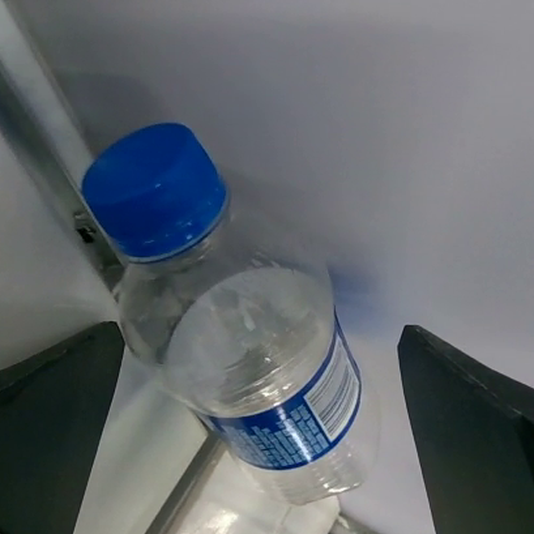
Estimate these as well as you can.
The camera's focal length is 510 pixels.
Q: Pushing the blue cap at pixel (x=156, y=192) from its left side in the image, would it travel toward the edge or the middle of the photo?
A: the middle
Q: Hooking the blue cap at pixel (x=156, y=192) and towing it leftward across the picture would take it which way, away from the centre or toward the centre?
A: away from the centre
